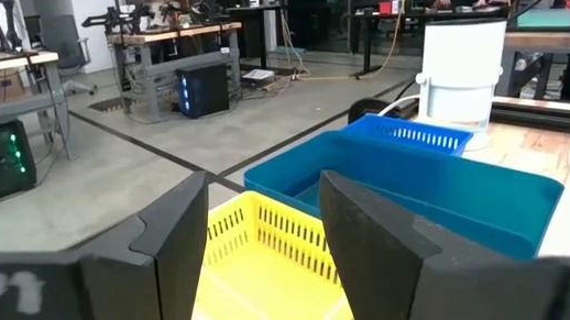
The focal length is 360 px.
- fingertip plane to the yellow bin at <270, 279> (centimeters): 15
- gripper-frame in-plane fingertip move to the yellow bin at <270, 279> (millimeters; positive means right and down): (+21, +181)
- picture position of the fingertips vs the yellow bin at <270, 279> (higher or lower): higher
